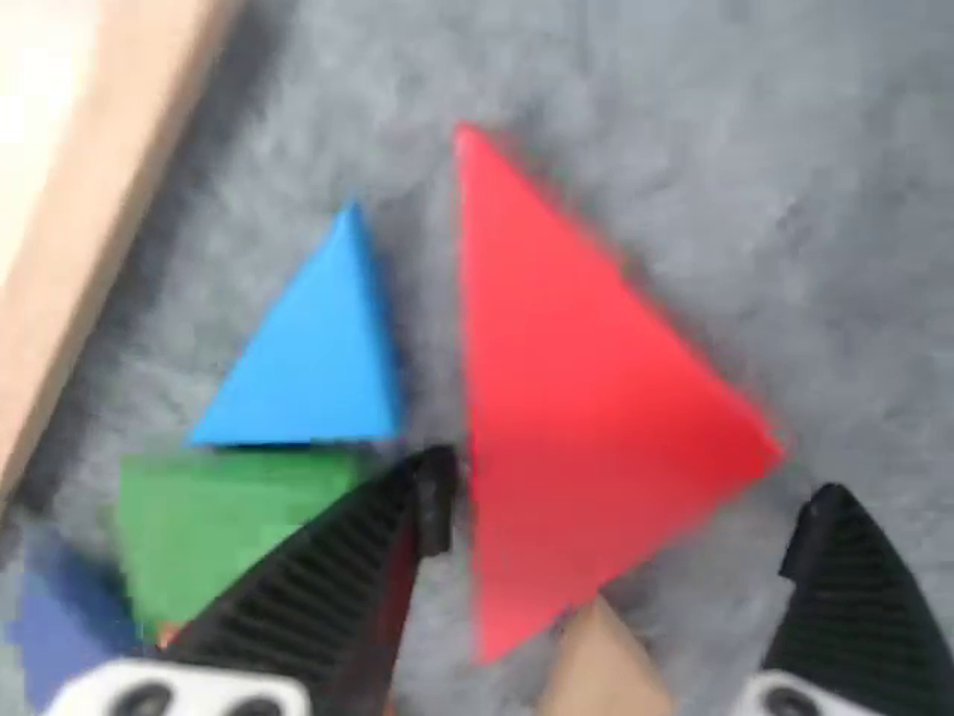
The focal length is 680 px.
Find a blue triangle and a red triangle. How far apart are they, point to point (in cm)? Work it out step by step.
Blue triangle: pixel (306, 381), depth ≈ 9.8 cm
Red triangle: pixel (582, 404), depth ≈ 10.1 cm
Offset across the image ≈ 4.0 cm
Depth offset = 10.1 - 9.8 = 0.3 cm
Straight-line distance = sqrt(offset across the image^2 + depth offset^2) = sqrt(4.0^2 + 0.3^2) = 4.0 cm
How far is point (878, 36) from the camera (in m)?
0.09
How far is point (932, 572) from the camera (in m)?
0.12
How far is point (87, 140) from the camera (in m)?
0.08
